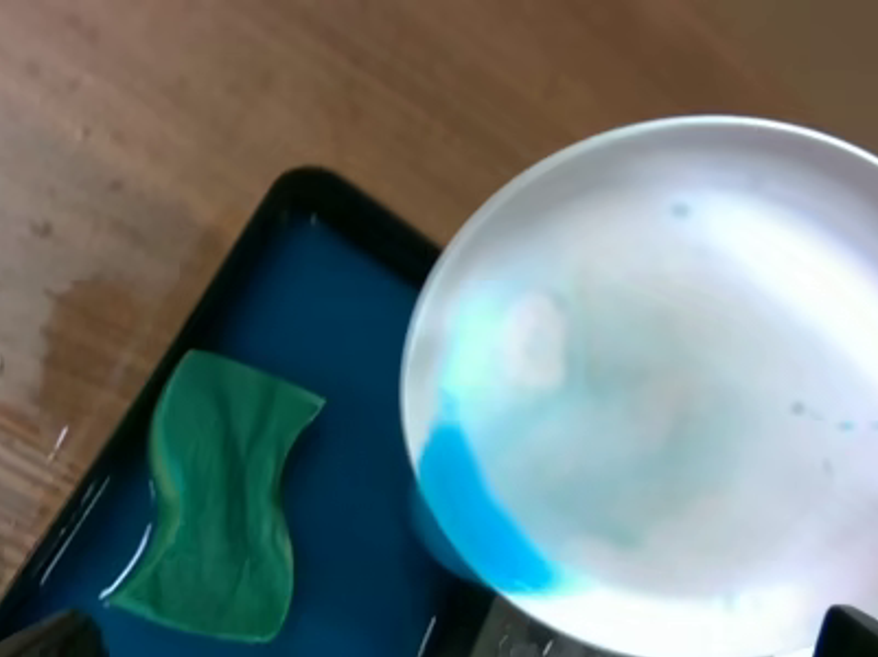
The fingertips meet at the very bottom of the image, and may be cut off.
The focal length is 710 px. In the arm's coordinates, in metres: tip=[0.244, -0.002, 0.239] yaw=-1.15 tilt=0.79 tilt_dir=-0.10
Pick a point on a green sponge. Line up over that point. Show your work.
Green sponge: at (217, 502)
Spot straight below the gripper: (207, 573)
Offset right in the image ≈ 0.001 m
Offset up in the image ≈ 0.029 m
Image right, in the arm's axes = (cos(yaw), sin(yaw)) = (cos(-1.15), sin(-1.15)) = (0.408, -0.913)
Image up, in the arm's axes = (-sin(yaw), cos(yaw)) = (0.913, 0.408)
Move = offset right × image right + offset up × image up = 0.001 × (0.408, -0.913) + 0.029 × (0.913, 0.408) = (0.027, 0.011) m
Target = tip + move = (0.244, -0.002) + (0.027, 0.011) = (0.271, 0.009) m
Distance to move = √(0.027² + 0.011²) = 0.029 m
Lined up before moving (within 0.02 m)? 0.029 ≥ 0.02, so no
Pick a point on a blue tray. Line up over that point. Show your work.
Blue tray: at (342, 285)
Spot straight below the gripper: (207, 573)
Offset right in the image ≈ 0.058 m
Offset up in the image ≈ 0.145 m
Image right, in the arm's axes = (cos(yaw), sin(yaw)) = (cos(-1.15), sin(-1.15)) = (0.408, -0.913)
Image up, in the arm's axes = (-sin(yaw), cos(yaw)) = (0.913, 0.408)
Move = offset right × image right + offset up × image up = 0.058 × (0.408, -0.913) + 0.145 × (0.913, 0.408) = (0.156, 0.006) m
Target = tip + move = (0.244, -0.002) + (0.156, 0.006) = (0.400, 0.004) m
Distance to move = √(0.156² + 0.006²) = 0.156 m
Lined up before moving (within 0.02 m)? 0.156 ≥ 0.02, so no
